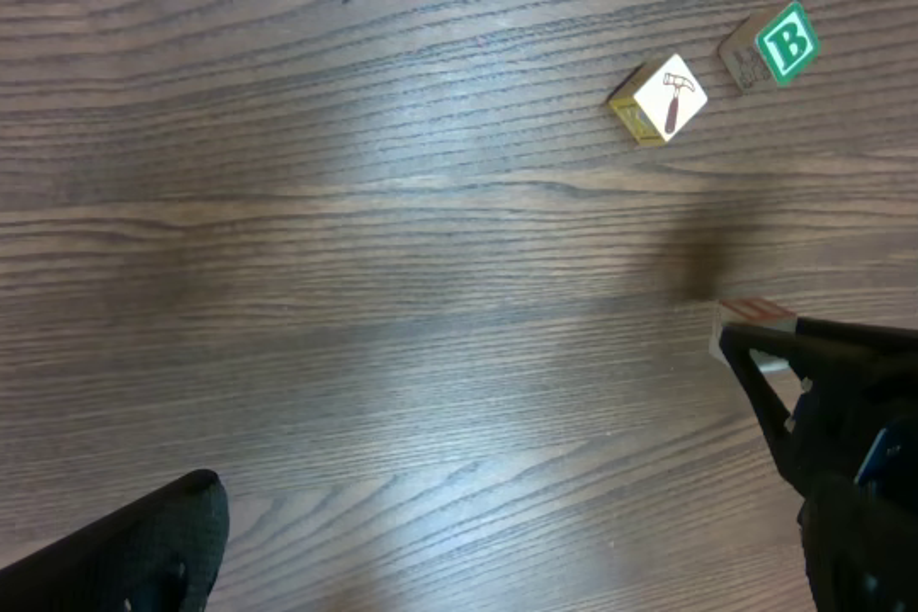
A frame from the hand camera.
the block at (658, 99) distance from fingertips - 23 cm
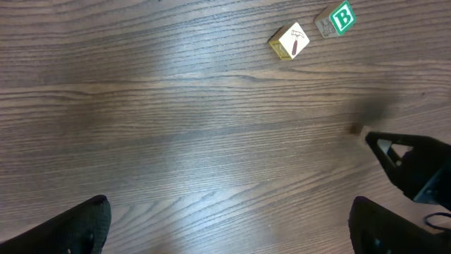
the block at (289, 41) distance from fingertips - 23 cm
